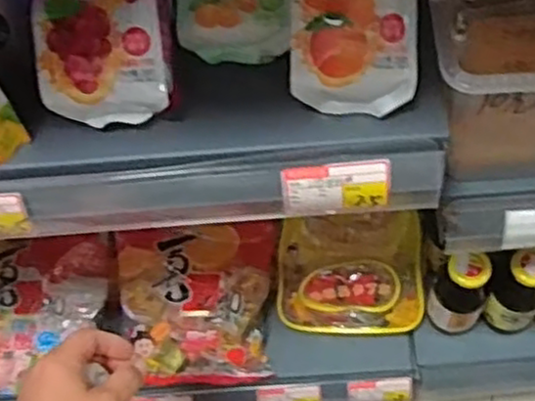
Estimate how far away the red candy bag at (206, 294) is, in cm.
79.3
